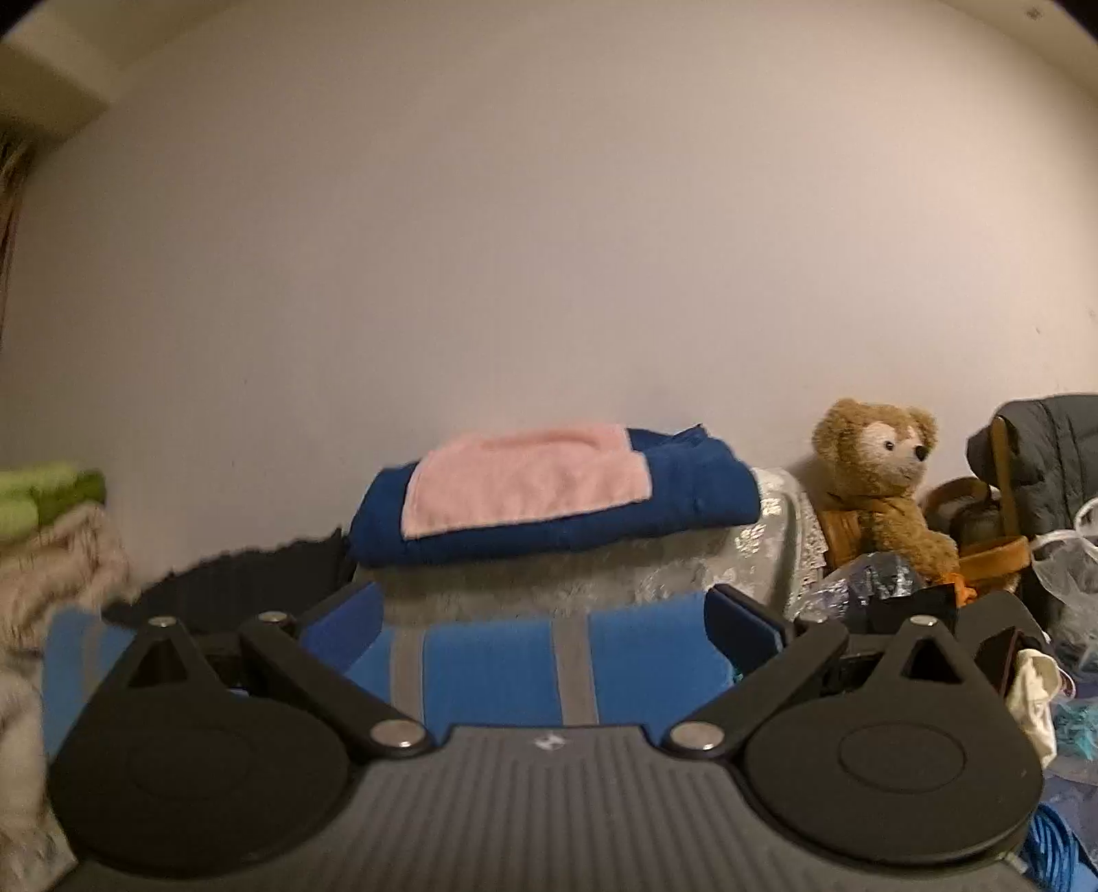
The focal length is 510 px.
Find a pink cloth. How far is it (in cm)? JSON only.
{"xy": [535, 475], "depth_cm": 66.7}
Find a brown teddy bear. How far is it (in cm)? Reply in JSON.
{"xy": [875, 447], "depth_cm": 69.4}
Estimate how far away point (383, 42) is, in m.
0.70
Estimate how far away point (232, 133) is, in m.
0.76
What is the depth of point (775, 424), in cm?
81.8
